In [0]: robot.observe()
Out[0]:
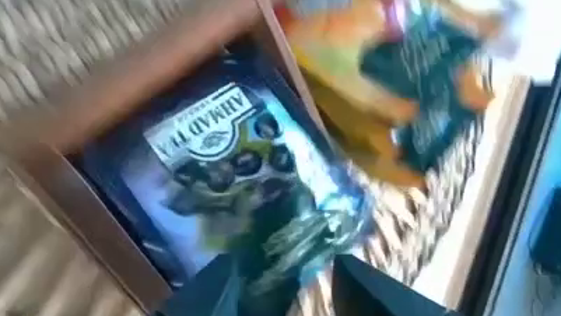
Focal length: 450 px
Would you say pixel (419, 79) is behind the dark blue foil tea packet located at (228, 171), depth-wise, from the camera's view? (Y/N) Y
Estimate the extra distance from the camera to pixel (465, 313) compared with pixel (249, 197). 206 mm
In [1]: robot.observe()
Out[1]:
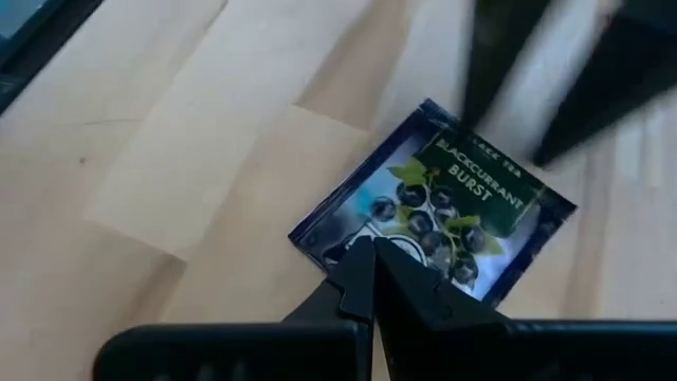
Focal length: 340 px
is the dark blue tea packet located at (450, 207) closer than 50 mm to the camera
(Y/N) N
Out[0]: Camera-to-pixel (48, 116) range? 147 mm
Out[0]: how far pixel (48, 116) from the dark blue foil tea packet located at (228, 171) 66 mm
